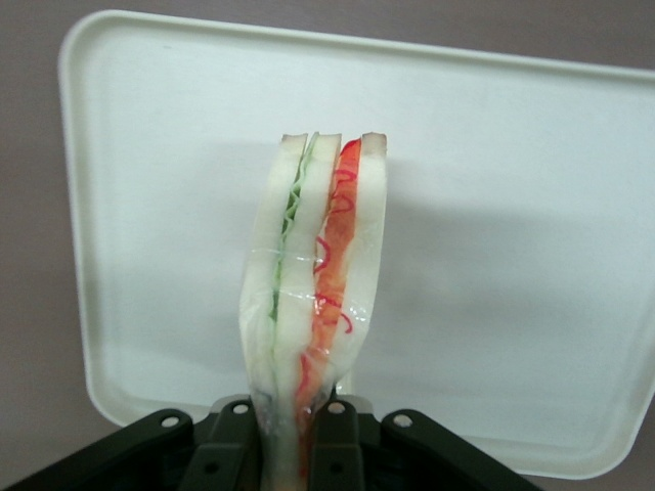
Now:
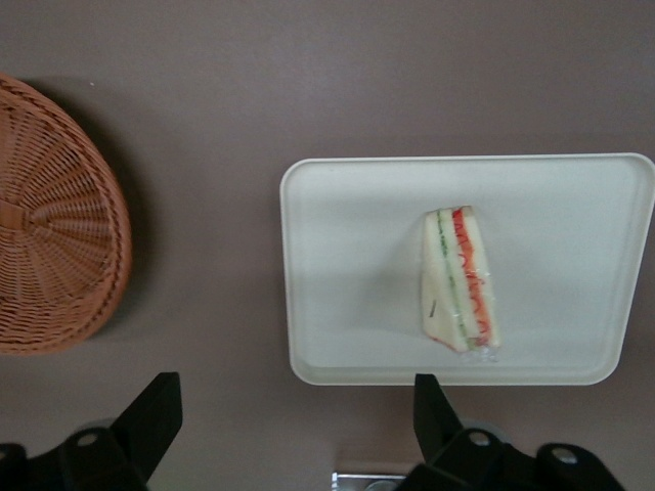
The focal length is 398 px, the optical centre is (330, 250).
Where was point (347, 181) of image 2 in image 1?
[195, 72]
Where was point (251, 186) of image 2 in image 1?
[17, 57]
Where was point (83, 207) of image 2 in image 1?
out of view
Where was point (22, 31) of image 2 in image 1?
out of view
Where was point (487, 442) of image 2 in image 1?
on the gripper
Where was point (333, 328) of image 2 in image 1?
[165, 338]
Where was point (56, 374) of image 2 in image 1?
out of view
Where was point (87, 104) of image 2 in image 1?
out of view
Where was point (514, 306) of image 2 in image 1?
[471, 337]
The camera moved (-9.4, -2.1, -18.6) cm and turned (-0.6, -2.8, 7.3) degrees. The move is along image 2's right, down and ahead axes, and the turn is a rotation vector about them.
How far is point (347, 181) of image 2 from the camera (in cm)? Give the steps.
Same point in image 1: (195, 72)
Lens distortion: small
With the camera's turn undone = (195, 72) rotated by (0.6, 2.8, -7.3) degrees = (194, 87)
Shift in x = 194 - 347 = -153 px
Pixels from centre = 194 - 330 = -136 px
Depth = (focal length * move right - pixels from centre * move ahead) / shift = (398 * (-9.4) - (-136) * (-18.6)) / (-153) = (-3741.2 - 2529.6) / (-153) = -6270.8 / (-153) = 41.0 cm
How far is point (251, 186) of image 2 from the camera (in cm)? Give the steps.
Same point in image 1: (17, 57)
Lens distortion: small
With the camera's turn undone = (17, 57) rotated by (0.6, 2.8, -7.3) degrees = (25, 98)
Shift in x = 25 - 251 = -226 px
Pixels from centre = 25 - 330 = -305 px
Depth = (focal length * move right - pixels from centre * move ahead) / shift = (398 * (-9.4) - (-305) * (-18.6)) / (-226) = (-3741.2 - 5673) / (-226) = -9414.2 / (-226) = 41.7 cm
